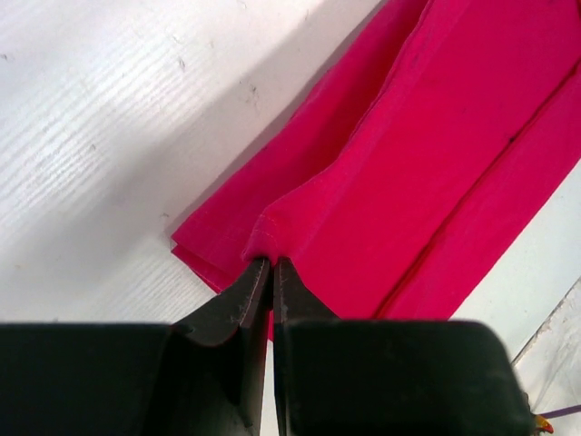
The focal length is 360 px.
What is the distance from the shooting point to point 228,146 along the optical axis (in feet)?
0.728

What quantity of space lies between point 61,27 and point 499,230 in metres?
0.370

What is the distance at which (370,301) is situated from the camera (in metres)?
0.279

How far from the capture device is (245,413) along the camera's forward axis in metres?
0.070

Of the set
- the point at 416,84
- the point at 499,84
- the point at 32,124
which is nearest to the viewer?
the point at 32,124

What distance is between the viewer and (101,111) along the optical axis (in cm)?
19.1

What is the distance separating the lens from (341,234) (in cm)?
25.4

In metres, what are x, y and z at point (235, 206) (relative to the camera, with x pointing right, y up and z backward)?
(-0.032, 0.011, -0.220)

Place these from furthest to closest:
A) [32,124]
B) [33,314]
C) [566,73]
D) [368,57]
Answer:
[566,73] → [368,57] → [33,314] → [32,124]

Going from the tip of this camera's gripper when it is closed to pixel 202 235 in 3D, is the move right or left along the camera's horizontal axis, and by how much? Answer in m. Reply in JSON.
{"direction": "left", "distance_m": 0.046}

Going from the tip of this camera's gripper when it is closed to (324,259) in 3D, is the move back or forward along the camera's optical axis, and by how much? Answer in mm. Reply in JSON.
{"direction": "forward", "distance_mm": 102}

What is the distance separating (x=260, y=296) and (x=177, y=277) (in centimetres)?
14.3

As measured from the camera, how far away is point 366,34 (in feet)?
0.773

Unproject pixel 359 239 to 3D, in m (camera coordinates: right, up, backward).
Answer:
(0.053, -0.011, -0.261)

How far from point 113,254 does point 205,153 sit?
0.082 meters

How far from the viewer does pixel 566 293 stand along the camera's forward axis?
0.419 metres

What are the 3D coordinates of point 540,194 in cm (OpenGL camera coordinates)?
(25.4, 2.9, -35.1)

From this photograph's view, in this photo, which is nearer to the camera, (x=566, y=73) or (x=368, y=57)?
(x=368, y=57)

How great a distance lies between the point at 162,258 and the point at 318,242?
102 mm

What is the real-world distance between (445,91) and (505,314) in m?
0.254

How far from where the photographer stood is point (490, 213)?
0.323 meters

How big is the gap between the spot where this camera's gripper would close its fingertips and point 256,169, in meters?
0.091

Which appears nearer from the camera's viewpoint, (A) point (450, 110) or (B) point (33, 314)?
(B) point (33, 314)

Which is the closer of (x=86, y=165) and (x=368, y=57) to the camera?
(x=86, y=165)

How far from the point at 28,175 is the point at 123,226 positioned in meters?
0.053

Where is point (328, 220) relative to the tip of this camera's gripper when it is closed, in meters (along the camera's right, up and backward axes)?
(0.034, 0.019, -0.098)

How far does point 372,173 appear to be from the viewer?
0.851ft
